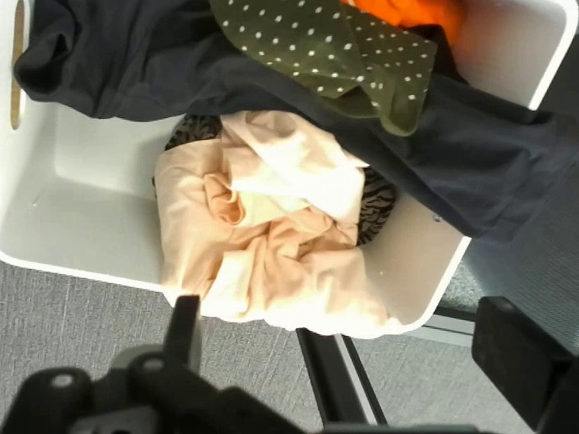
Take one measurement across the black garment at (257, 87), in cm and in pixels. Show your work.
Real size ≈ 40.4 cm
Edge pixels: (33, 17), (557, 181)
Size in pixels = √((557 − 33)² + (181 − 17)²) = 549 px
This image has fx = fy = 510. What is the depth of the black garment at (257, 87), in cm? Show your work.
Distance from the camera = focal length × real size / size in pixels = 510 × 40.4 / 549 = 37.5 cm
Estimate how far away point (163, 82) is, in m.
0.40
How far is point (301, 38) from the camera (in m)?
0.34
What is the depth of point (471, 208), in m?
0.40
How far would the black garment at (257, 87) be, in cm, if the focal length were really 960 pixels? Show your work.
Distance from the camera = focal length × real size / size in pixels = 960 × 40.4 / 549 = 70.6 cm
